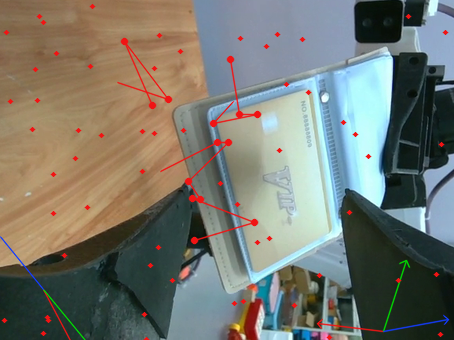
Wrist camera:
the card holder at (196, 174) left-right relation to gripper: left
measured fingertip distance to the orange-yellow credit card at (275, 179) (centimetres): 2.5
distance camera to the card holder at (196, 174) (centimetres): 15.5
